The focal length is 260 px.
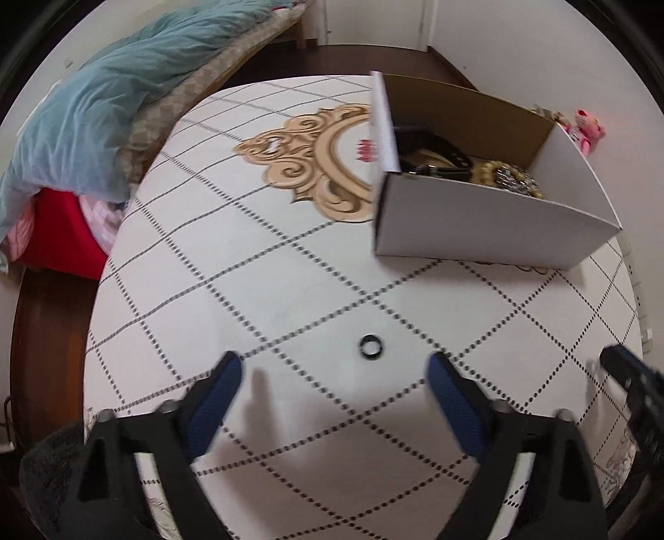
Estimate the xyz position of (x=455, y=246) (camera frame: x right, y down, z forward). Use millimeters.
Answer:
(73, -21, 138)

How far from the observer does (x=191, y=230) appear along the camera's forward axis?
17.0 cm

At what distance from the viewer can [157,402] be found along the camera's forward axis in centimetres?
12.1

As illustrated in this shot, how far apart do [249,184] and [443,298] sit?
0.165m

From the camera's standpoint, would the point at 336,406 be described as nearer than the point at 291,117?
Yes

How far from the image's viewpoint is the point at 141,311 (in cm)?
14.6

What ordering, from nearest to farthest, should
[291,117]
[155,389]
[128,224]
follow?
[155,389], [128,224], [291,117]

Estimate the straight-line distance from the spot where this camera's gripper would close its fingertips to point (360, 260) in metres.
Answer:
0.057

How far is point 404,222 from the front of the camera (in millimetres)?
121

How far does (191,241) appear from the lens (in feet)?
0.544

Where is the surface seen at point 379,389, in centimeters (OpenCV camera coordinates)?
(2.4, 5.7, 12.6)

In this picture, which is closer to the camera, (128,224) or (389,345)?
(389,345)

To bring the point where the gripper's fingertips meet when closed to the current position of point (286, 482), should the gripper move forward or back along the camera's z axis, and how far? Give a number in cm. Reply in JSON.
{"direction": "back", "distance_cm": 2.5}

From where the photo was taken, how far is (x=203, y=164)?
0.658ft

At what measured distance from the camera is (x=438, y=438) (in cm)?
11.3

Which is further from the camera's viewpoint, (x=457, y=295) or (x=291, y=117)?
(x=291, y=117)

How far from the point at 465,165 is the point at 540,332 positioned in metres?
0.142

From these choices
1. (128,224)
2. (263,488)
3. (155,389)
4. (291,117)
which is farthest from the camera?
(291,117)

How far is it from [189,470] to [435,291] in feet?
0.486

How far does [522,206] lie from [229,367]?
0.153 m

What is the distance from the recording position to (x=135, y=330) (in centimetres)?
14.0

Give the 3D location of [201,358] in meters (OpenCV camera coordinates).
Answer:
(-0.080, 0.046, 0.134)

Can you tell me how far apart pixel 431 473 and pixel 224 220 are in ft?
0.703

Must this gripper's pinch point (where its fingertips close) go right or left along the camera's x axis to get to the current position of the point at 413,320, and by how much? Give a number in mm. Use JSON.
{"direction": "right", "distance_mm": 46}

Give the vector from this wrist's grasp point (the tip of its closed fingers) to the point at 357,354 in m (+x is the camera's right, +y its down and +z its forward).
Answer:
(0.013, 0.004, 0.004)

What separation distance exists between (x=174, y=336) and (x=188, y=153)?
0.192 m

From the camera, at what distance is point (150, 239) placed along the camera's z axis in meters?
0.170
